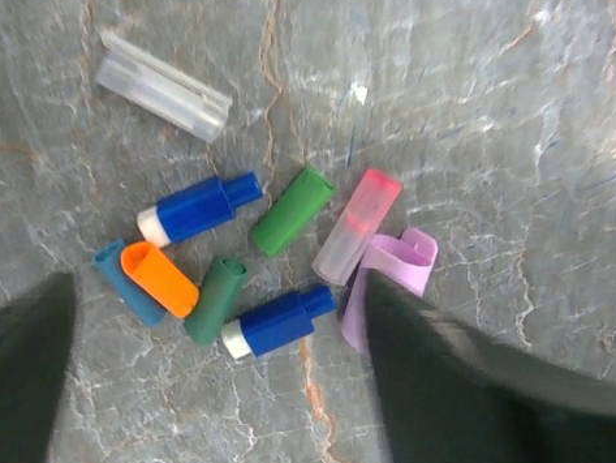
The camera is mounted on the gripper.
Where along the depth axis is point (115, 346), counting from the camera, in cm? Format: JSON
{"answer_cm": 20.2}

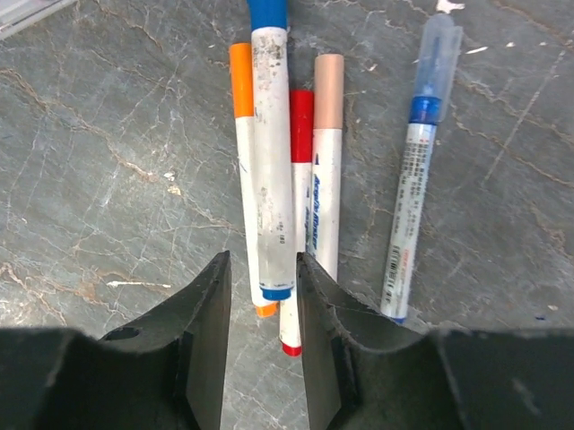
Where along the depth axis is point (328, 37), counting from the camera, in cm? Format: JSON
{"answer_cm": 16.8}

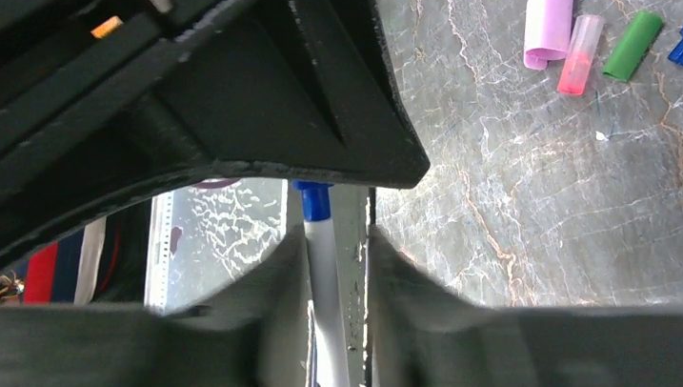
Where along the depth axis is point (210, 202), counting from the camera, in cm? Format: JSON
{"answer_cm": 56.6}

